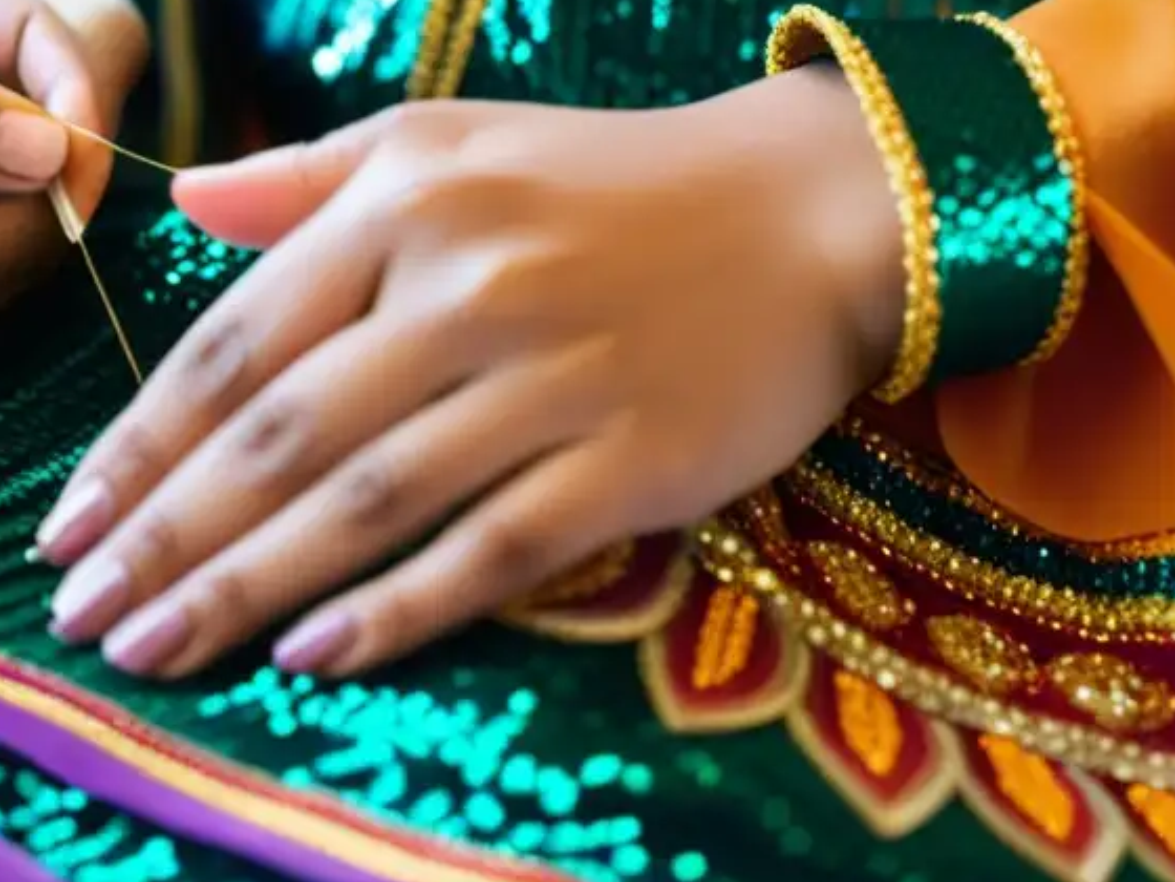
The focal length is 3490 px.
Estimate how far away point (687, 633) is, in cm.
64.8
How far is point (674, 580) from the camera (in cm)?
65.7
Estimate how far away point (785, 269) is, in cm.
65.8
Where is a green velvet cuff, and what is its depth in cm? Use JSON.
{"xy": [968, 183], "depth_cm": 65.2}
